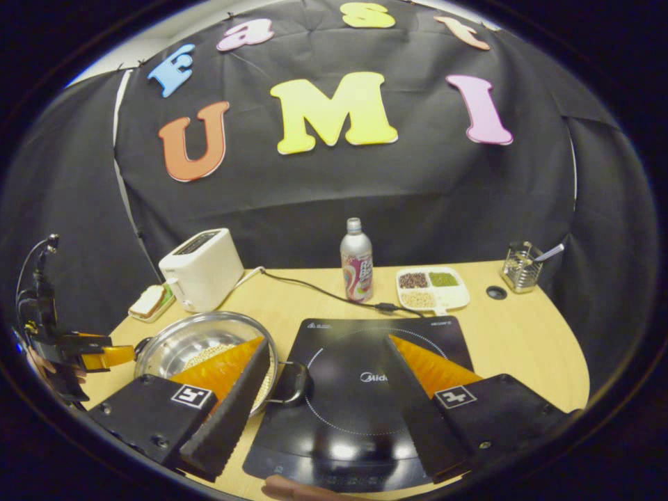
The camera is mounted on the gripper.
I'd like to know the distance between the spot at pixel x=421, y=160 and the induction cooktop @ x=364, y=390. (Unit: centimetres)
63.0
How much larger is the depth of the spot at pixel x=421, y=160 than that of the spot at pixel x=296, y=402 (centimetres)?
34.5
Which is closer to the camera if you compare the induction cooktop @ x=364, y=390 and the spot at pixel x=415, y=224?
induction cooktop @ x=364, y=390
which of the spot at pixel x=423, y=317 and the spot at pixel x=371, y=356 does the camera see from farther away
spot at pixel x=423, y=317
Is the spot at pixel x=311, y=424 nearer to the point the photo was taken from than the spot at pixel x=343, y=351?
yes
Based on this photo, what's the distance between the spot at pixel x=415, y=224 and the spot at pixel x=311, y=424 (centimetres)?
61.8
